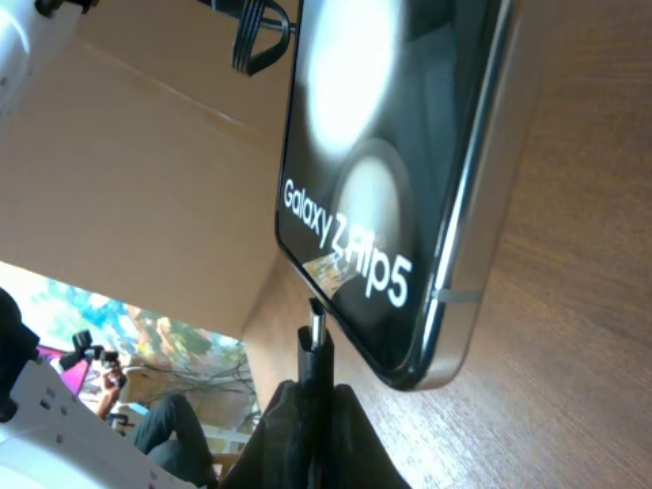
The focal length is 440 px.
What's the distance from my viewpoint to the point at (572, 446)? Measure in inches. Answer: 10.9 in.
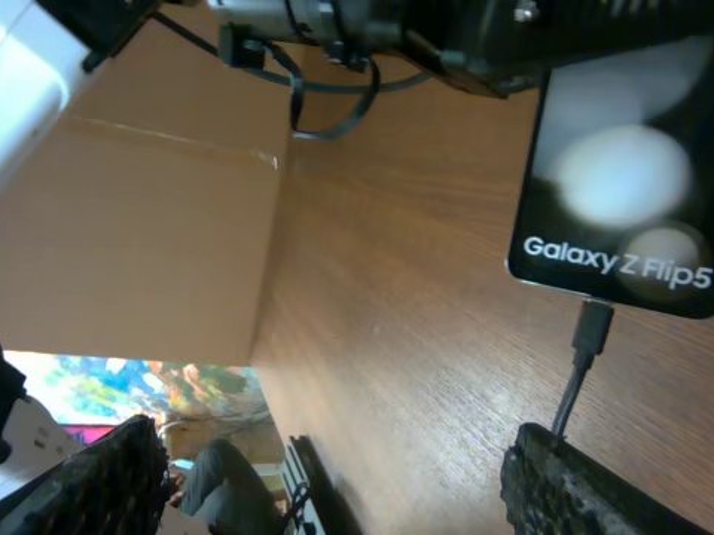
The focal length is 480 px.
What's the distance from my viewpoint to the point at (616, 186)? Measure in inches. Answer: 6.7 in.
